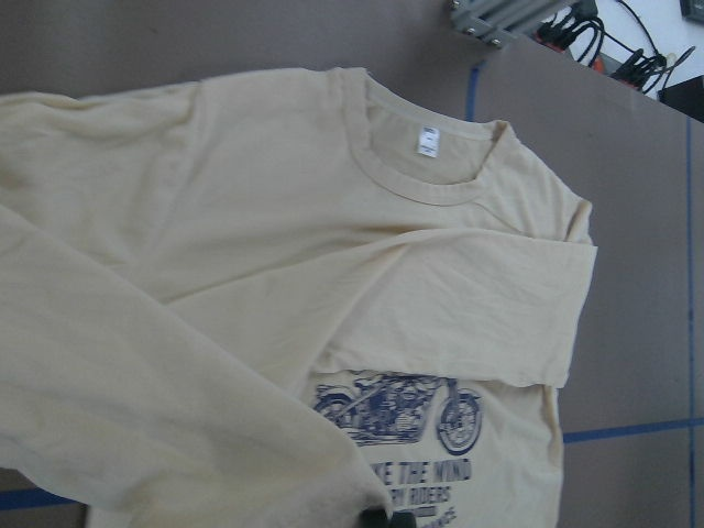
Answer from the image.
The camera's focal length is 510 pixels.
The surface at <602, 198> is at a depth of 22.5 in.
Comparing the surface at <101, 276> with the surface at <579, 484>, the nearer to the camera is the surface at <101, 276>.
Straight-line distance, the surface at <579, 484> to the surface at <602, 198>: 12.0 in.
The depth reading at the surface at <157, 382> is 9.0 in.
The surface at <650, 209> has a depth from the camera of 24.5 in.
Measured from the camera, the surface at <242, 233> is 13.6 in away.
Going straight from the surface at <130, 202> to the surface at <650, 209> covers 23.1 in.
